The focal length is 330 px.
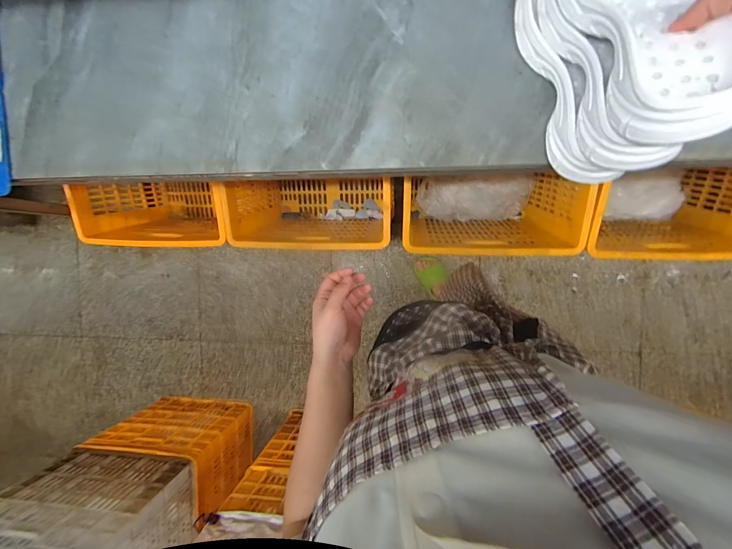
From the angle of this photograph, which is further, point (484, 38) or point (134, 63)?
point (134, 63)

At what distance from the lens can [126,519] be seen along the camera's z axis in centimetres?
85.3

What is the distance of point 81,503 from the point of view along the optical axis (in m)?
0.925

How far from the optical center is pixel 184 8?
44.1 centimetres

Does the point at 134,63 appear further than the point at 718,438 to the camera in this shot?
Yes

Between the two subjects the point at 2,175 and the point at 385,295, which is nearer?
the point at 2,175

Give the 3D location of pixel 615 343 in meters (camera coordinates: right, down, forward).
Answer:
(1.003, 0.278, 1.314)

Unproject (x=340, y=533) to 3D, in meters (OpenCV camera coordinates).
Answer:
(-0.017, 0.173, 0.218)

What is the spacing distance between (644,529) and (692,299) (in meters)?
1.569

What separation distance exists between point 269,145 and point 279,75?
9.0 centimetres

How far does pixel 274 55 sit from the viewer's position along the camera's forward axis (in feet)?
1.418

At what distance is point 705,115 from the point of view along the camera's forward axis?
25.8cm

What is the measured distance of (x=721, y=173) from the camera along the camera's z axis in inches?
38.20

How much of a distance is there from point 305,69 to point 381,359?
42.2 centimetres

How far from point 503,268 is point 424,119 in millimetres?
1044

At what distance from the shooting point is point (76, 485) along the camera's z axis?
3.291ft

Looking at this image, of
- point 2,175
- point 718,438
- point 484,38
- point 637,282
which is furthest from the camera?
point 637,282

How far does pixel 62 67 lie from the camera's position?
468 millimetres

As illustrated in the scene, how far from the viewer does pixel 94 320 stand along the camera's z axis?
5.507 feet

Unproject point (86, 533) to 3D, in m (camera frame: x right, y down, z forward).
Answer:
(-0.714, 0.662, 0.835)

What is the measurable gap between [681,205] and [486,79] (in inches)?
44.82

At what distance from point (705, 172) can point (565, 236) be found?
1.874 ft

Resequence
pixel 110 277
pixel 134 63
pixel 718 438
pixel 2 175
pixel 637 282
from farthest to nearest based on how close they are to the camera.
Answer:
pixel 110 277 → pixel 637 282 → pixel 2 175 → pixel 134 63 → pixel 718 438
